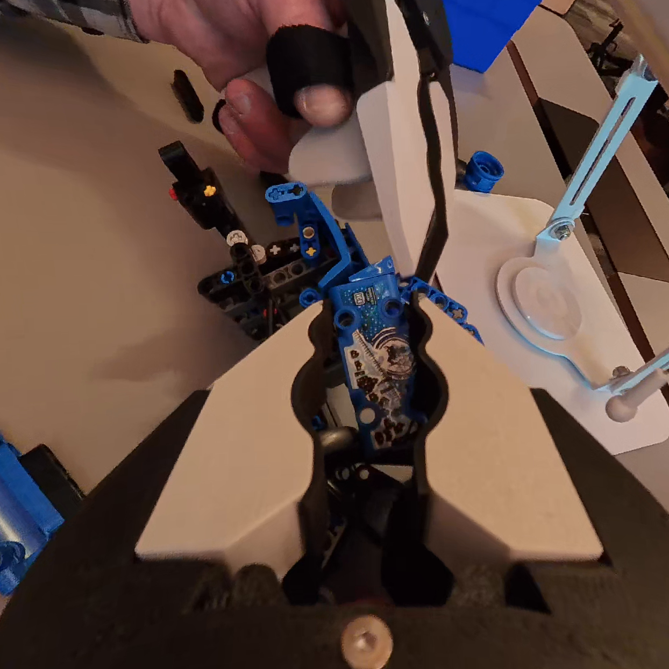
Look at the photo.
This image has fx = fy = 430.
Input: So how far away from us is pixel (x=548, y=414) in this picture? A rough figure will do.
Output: roughly 8cm
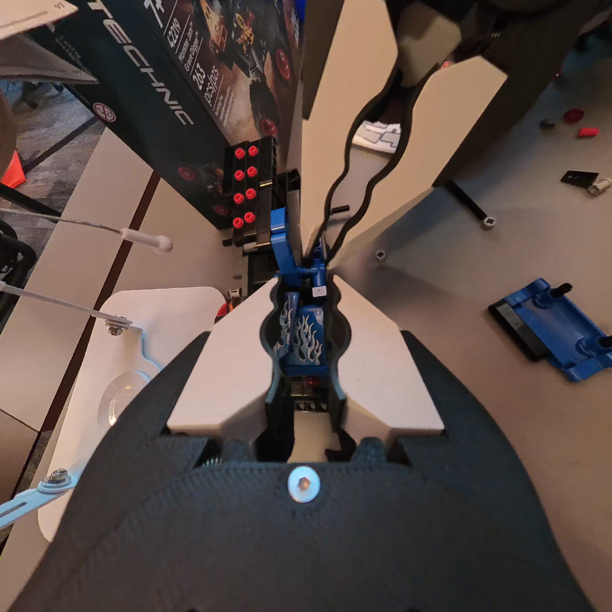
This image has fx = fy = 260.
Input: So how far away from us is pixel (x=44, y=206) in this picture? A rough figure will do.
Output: roughly 142cm
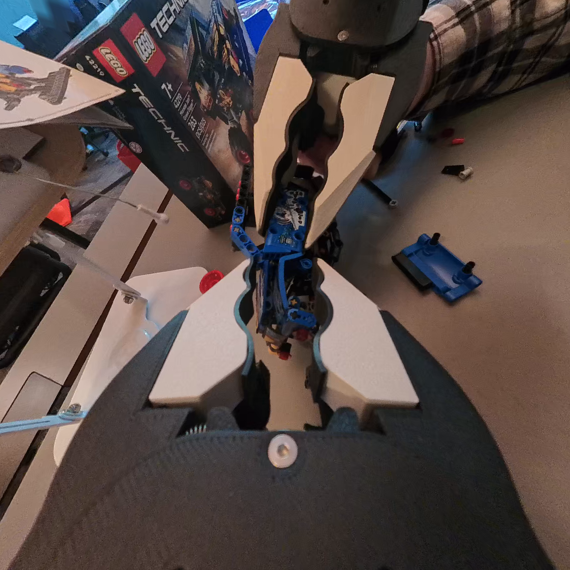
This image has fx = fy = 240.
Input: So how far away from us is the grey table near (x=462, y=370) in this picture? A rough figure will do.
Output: roughly 16cm
